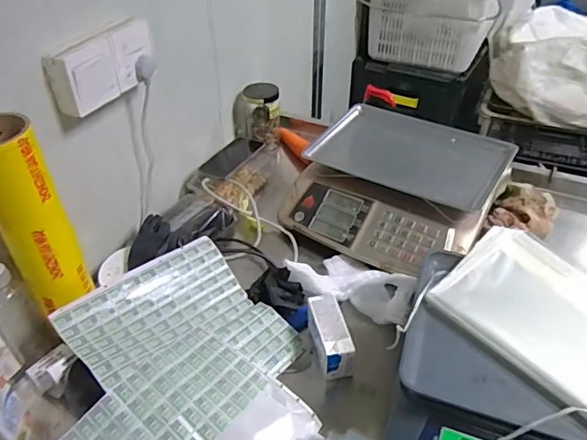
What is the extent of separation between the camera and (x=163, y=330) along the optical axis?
701mm

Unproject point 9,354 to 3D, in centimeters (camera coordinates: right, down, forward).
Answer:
(-41.5, 19.7, 67.1)

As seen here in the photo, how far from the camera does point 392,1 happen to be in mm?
1580

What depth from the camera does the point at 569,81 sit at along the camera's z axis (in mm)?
1499

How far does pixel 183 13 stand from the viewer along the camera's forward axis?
2.843 feet

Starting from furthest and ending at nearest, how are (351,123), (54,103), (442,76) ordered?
(442,76)
(351,123)
(54,103)

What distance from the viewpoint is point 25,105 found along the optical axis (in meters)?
0.680

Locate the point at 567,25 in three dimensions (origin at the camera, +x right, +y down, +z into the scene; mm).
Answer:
(921, -657, 1734)

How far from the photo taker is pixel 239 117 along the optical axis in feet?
3.782

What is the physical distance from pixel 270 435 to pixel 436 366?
0.738 feet

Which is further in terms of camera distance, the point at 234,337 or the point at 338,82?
the point at 338,82

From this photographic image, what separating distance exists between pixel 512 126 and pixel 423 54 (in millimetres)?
370

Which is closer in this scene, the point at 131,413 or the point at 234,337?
the point at 131,413

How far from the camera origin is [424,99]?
1754 mm

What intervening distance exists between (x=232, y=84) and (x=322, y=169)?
1.010ft

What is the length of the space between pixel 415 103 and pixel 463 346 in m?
1.311

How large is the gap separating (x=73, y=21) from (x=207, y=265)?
419 mm

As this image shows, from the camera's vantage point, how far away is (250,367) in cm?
66.8

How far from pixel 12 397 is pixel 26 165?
0.999ft

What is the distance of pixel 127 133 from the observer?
0.817 metres

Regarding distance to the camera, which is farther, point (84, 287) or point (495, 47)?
point (495, 47)

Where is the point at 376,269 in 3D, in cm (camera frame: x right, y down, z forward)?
(14.1, 8.6, 84.7)

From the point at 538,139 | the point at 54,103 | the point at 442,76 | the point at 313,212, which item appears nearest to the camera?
the point at 54,103
